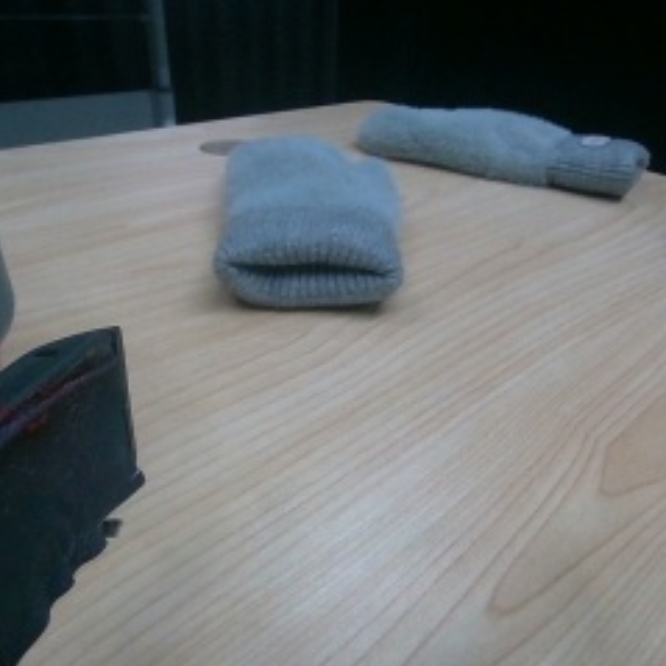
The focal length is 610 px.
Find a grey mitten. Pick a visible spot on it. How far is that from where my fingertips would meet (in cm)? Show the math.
Where the fingertips would meet: at (416, 375), depth ≈ 11.4 cm
Grey mitten: at (313, 207), depth ≈ 28.4 cm
Ahead = object depth - fingertip depth = 28.4 - 11.4 = 17.0 cm
Right of the fingertips ≈ -3.4 cm
Down from the fingertips ≈ -6.7 cm
Distance = √(ahead² + right² + down²) = √(17.0² + (-3.4)² + (-6.7)²) = 18.6 cm
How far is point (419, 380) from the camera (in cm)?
23.1
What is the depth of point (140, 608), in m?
0.144
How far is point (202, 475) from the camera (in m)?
0.182
